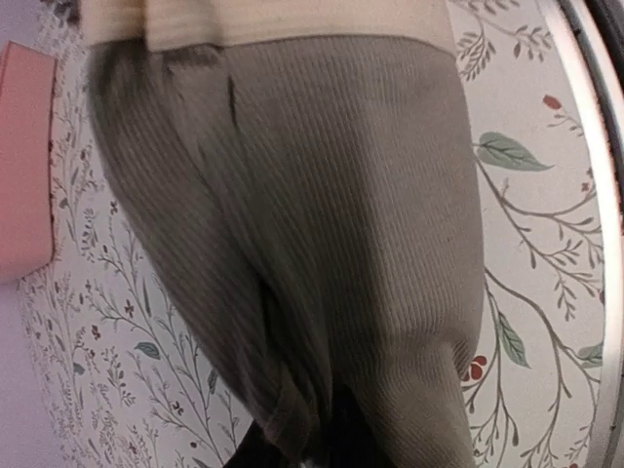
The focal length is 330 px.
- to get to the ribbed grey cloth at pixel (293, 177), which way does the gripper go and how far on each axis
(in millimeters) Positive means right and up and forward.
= (-5, 60, 30)
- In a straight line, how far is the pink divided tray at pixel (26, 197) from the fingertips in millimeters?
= 375
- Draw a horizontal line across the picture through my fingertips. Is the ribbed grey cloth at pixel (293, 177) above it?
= yes
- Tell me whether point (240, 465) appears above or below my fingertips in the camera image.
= below
